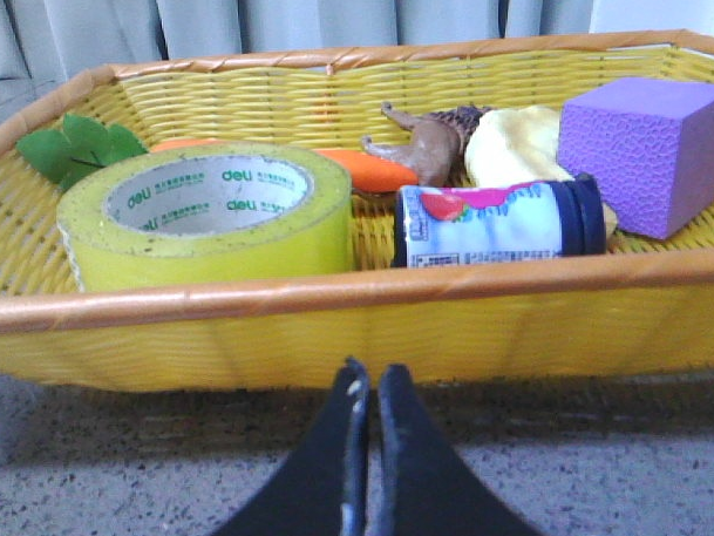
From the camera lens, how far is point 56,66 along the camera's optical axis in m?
0.623

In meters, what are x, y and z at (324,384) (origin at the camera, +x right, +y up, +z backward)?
(-0.011, -0.039, -0.194)

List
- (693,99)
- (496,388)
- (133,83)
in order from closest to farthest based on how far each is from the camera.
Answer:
(496,388) < (693,99) < (133,83)

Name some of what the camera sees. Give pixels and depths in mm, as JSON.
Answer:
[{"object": "orange carrot toy", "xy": [362, 170], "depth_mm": 306}, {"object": "yellow basket", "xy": [340, 321], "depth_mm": 157}, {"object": "small bottle", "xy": [503, 222], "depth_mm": 220}, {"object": "green leaf", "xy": [75, 149], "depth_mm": 293}, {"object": "purple block", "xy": [646, 151], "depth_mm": 261}]

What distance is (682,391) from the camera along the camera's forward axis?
0.204 metres

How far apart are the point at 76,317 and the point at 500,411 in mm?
136

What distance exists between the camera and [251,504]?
71mm

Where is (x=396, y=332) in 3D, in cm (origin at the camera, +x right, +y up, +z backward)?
(1.1, -1.8, -16.4)

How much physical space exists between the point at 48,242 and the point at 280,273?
5.03 inches

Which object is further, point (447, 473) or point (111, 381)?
point (111, 381)

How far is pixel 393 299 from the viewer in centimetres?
14.4

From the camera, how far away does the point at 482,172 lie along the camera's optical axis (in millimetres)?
293

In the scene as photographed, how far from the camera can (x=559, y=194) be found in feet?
0.730

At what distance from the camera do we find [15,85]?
612 mm

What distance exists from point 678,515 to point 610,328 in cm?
5.5

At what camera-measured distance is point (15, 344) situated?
6.38 inches

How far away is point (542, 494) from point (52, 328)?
143 millimetres

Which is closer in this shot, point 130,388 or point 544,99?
point 130,388
